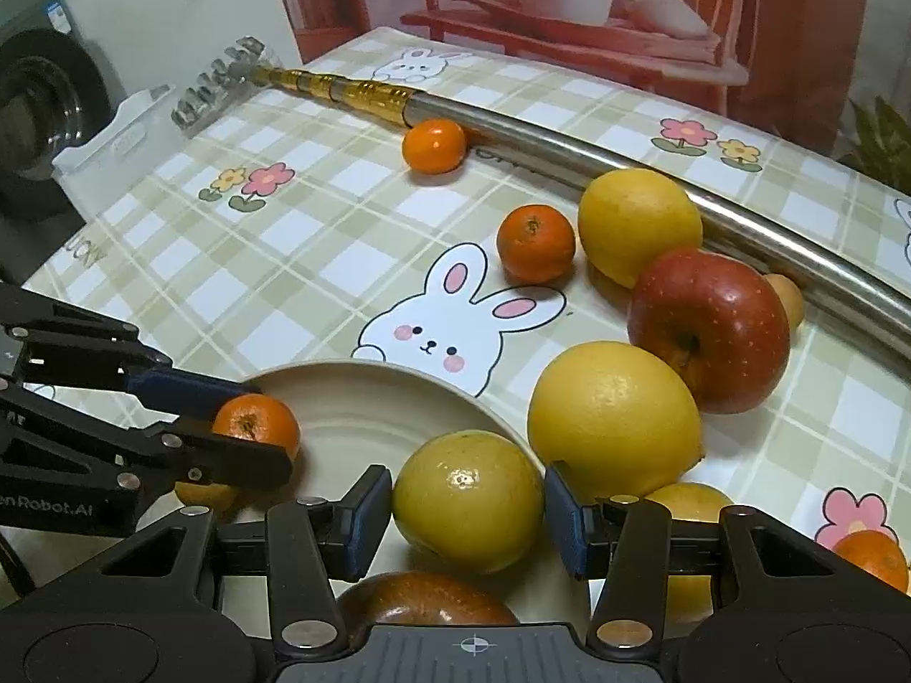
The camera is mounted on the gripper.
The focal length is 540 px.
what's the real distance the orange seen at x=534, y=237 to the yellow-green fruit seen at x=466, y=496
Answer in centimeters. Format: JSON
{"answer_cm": 14.3}
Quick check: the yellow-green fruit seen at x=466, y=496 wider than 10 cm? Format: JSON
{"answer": false}
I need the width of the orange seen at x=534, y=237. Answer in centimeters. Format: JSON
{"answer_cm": 3.7}
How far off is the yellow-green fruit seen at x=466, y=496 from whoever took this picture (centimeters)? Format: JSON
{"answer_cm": 13.2}
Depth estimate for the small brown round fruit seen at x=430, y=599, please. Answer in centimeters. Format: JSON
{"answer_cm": 11.3}
